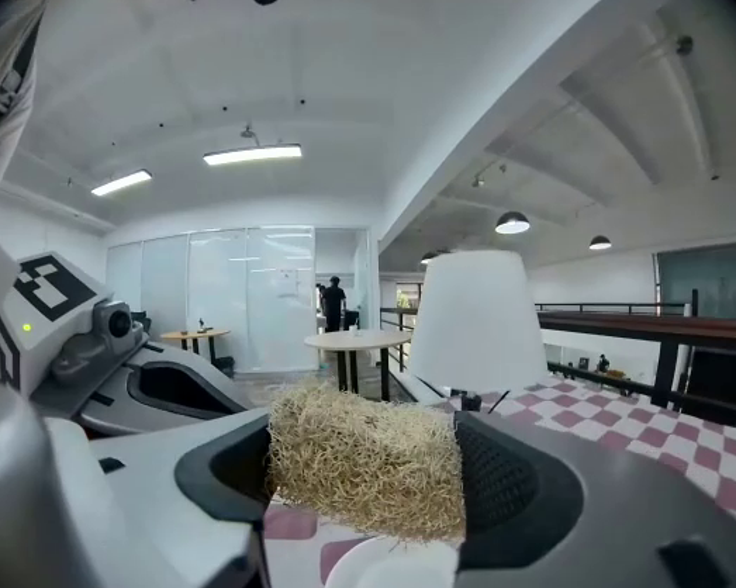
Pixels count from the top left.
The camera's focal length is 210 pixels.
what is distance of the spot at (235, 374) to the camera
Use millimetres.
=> I'd estimate 3036mm.
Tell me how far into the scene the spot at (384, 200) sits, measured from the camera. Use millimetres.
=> Estimated at 3359mm.
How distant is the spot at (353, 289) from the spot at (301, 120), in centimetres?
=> Best guess: 300.3cm.
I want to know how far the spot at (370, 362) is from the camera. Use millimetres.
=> It's about 3668mm away.
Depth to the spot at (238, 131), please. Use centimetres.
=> Maybe 240.6cm.
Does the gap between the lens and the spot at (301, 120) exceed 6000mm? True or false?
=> False.
